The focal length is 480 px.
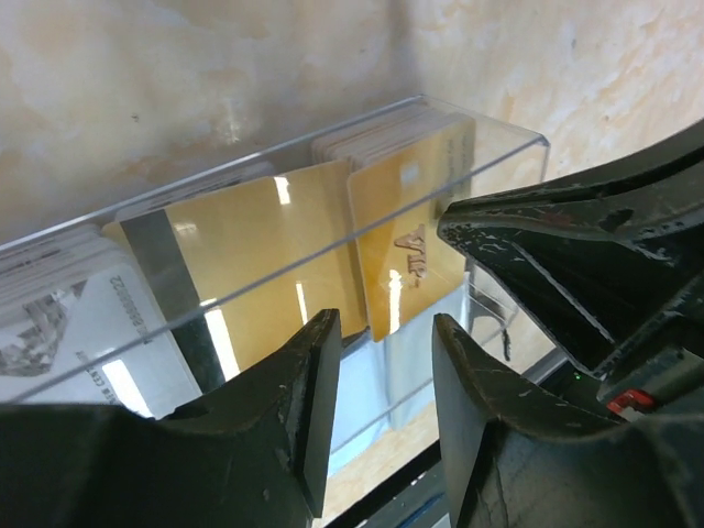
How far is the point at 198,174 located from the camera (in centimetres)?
16.0

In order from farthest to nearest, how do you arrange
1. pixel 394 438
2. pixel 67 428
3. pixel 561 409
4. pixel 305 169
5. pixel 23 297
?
pixel 394 438 > pixel 305 169 > pixel 23 297 > pixel 561 409 > pixel 67 428

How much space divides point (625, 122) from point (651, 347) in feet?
0.87

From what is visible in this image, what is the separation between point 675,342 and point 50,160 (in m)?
0.17

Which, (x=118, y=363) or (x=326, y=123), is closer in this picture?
(x=118, y=363)

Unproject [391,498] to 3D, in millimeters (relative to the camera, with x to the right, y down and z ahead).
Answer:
(34, 201, 404)

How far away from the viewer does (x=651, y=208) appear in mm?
111

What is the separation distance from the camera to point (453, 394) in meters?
0.09

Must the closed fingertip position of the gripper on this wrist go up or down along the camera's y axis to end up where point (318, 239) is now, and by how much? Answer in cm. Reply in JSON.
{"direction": "up", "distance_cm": 2.9}

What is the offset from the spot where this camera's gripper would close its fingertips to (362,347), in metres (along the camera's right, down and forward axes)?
(-0.004, 0.025, 0.104)

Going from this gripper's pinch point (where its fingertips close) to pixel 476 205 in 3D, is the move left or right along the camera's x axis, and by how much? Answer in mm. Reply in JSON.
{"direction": "right", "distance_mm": 37}

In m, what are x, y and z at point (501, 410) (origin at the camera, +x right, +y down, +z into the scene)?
(0.024, 0.024, 0.075)

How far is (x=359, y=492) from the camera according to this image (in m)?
0.36

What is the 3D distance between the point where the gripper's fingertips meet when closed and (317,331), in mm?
32

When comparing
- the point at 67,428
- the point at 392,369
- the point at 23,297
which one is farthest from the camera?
the point at 392,369

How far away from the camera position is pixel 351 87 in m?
0.18

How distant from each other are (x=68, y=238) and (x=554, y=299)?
0.515 ft

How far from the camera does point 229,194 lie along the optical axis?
0.503 ft

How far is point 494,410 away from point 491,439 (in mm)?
11

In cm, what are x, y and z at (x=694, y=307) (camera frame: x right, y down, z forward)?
(8.5, 1.1, 11.1)

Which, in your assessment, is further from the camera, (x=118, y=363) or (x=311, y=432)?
(x=118, y=363)

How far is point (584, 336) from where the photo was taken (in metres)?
0.16

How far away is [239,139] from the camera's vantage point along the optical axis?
0.534 feet

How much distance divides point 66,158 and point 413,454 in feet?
1.10

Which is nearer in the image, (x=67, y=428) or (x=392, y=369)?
(x=67, y=428)

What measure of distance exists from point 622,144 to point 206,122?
1.033 ft

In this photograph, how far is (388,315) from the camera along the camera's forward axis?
8.20 inches
